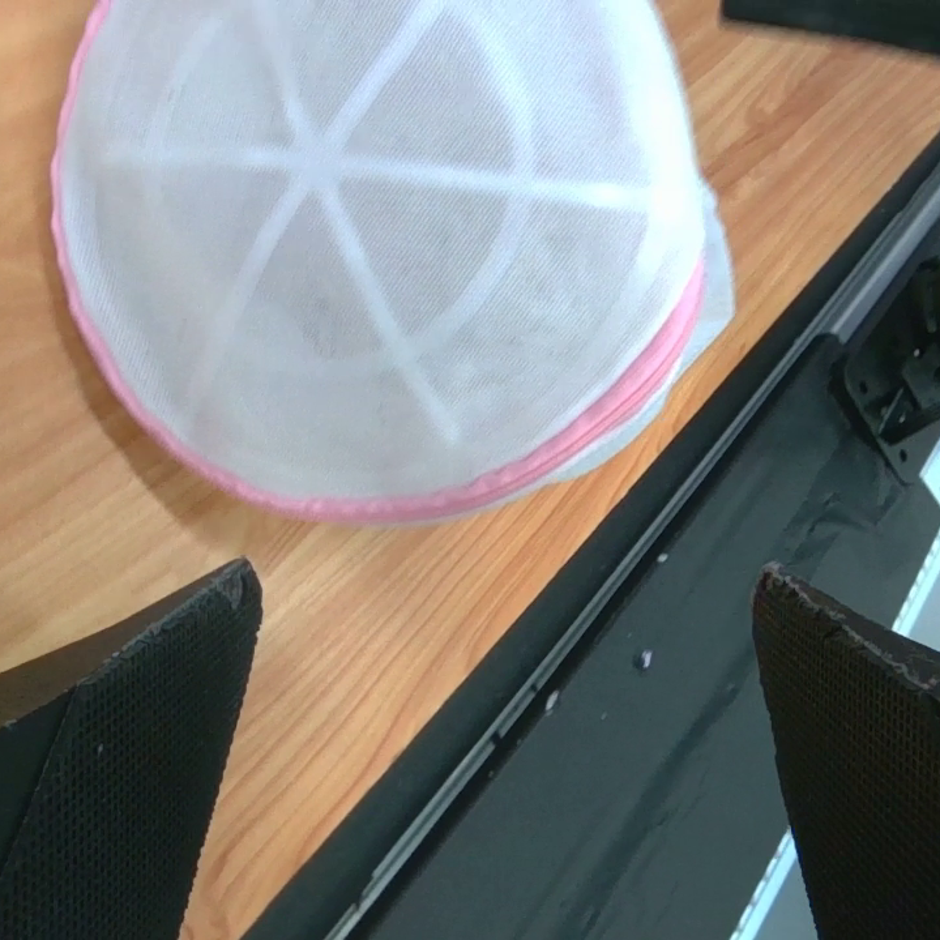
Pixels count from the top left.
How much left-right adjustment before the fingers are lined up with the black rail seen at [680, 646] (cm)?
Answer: Best guess: 6.5 centimetres right.
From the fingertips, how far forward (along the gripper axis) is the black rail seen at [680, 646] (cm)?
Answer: 7.3 centimetres in the pointing direction.
